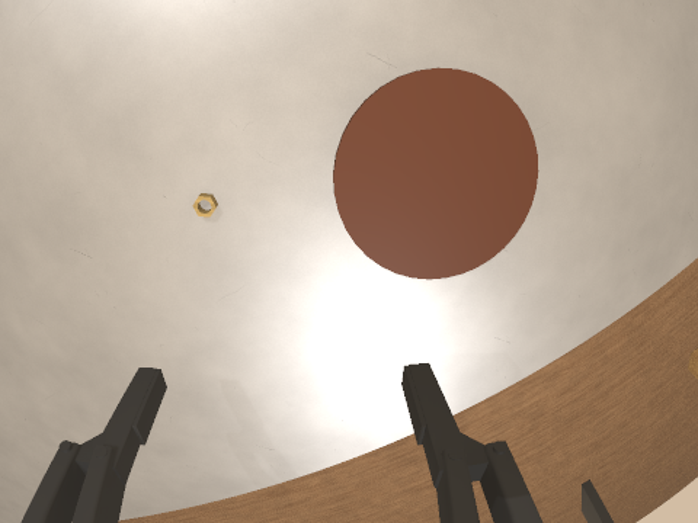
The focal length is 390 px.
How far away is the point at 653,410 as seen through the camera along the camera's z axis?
1.508 meters

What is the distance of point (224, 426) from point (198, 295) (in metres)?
0.102

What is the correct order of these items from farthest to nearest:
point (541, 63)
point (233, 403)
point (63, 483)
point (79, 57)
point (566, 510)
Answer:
point (566, 510)
point (233, 403)
point (541, 63)
point (79, 57)
point (63, 483)

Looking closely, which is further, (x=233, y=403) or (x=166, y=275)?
(x=233, y=403)

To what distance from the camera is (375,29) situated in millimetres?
145

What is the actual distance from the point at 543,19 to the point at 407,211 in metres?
0.119

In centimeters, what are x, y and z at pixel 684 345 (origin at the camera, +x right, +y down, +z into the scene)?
(155.1, 37.9, 131.2)

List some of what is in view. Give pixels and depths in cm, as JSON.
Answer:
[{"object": "nut", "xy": [199, 208], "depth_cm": 16.7}, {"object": "coaster", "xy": [435, 173], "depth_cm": 17.2}]

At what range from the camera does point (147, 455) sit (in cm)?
24.3

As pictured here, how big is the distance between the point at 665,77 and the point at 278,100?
225 mm

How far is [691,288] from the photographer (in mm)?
1158

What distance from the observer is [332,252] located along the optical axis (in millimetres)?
188

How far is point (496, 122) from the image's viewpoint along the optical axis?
0.164m

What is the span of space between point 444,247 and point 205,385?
0.519ft

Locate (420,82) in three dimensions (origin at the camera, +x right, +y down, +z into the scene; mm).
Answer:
(31, -76, 153)

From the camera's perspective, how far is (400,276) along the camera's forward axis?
0.650 ft

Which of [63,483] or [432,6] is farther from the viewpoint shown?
[432,6]

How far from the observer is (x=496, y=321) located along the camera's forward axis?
22.0 centimetres
